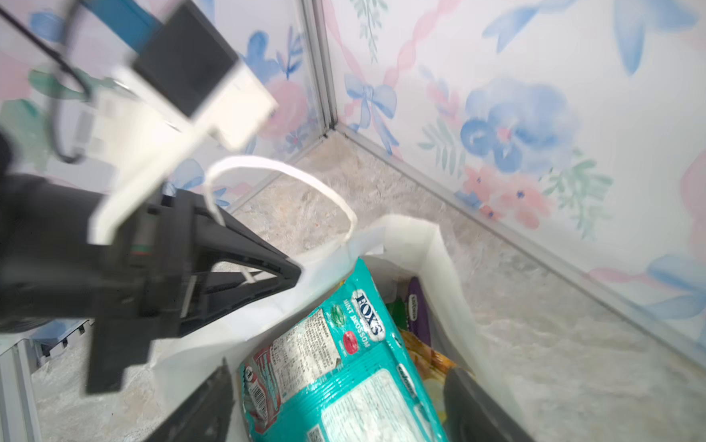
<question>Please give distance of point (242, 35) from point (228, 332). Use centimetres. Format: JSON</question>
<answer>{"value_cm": 47.2}</answer>
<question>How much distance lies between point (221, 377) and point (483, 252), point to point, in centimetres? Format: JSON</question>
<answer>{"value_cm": 45.9}</answer>
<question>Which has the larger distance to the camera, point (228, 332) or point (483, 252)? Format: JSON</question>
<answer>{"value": "point (483, 252)"}</answer>
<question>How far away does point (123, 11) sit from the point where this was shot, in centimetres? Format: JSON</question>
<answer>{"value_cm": 9.2}</answer>
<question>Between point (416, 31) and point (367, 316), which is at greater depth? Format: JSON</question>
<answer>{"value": "point (416, 31)"}</answer>
